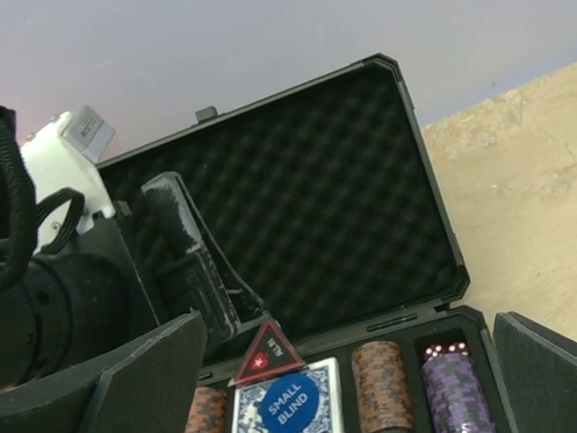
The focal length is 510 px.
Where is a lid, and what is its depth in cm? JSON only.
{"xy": [305, 172], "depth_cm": 44.2}
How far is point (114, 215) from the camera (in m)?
0.273
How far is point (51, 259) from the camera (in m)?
0.238
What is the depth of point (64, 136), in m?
0.274
